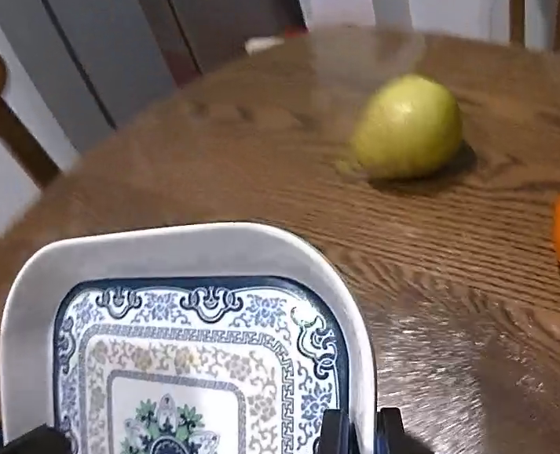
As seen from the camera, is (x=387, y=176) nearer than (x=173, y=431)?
No

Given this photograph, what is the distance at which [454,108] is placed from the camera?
24.9 cm

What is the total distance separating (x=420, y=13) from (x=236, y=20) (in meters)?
0.510

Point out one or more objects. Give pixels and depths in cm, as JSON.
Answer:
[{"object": "pear", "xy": [407, 125], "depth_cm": 24.9}]

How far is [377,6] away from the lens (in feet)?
3.782

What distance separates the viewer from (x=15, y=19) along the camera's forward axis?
1.270 m

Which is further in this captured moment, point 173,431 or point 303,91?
point 303,91

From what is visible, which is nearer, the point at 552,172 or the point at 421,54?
the point at 552,172

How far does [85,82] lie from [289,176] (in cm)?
123.6

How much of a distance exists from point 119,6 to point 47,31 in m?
0.401

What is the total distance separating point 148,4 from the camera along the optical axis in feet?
3.143

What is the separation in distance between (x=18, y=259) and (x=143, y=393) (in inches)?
10.79

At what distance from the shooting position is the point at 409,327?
21.7cm

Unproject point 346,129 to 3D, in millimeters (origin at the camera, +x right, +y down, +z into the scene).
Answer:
(45, -69, 334)

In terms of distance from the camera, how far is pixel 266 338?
0.146 m

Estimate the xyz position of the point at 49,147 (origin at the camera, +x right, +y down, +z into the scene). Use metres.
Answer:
(-0.884, -0.324, 1.697)

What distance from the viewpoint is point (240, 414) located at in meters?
0.141

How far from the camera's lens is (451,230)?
248 millimetres
